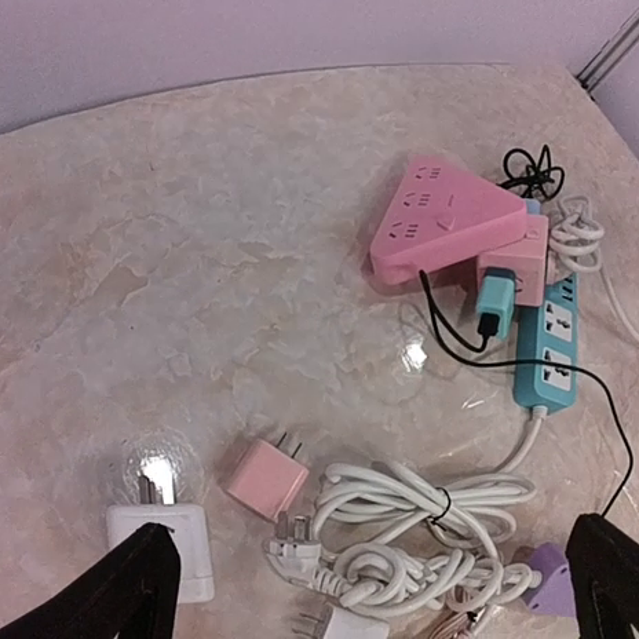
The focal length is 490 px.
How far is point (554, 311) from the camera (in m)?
0.435
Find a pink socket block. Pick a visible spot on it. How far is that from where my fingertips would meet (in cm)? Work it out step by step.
Where the fingertips would meet: at (370, 550), depth ≈ 9.4 cm
Pink socket block: at (524, 256), depth ≈ 38.2 cm
Ahead = object depth - fingertip depth = 38.2 - 9.4 = 28.8 cm
Right of the fingertips ≈ 12.9 cm
Down from the fingertips ≈ -9.4 cm
Distance = √(ahead² + right² + down²) = √(28.8² + 12.9² + (-9.4)²) = 32.9 cm
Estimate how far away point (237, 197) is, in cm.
39.9
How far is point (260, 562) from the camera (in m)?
0.292
